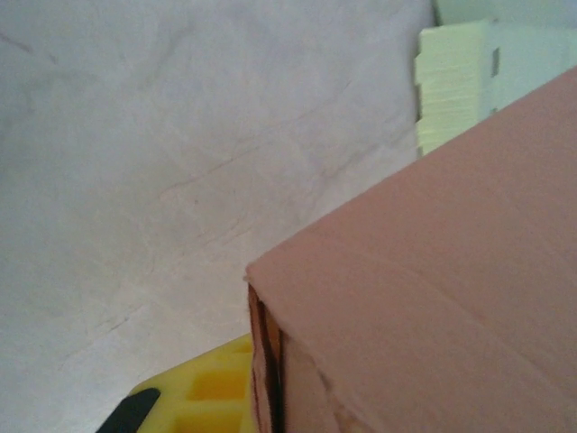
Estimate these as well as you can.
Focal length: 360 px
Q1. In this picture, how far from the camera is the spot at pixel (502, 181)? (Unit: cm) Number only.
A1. 5.1

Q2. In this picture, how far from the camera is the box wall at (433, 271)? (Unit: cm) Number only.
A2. 4.5

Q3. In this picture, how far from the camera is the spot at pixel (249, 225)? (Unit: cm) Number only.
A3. 18.9

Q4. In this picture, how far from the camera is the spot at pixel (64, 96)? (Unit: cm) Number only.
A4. 13.5

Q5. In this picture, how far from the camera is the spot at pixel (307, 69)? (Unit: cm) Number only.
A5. 20.1

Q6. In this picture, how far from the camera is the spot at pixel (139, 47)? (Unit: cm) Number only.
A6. 14.8

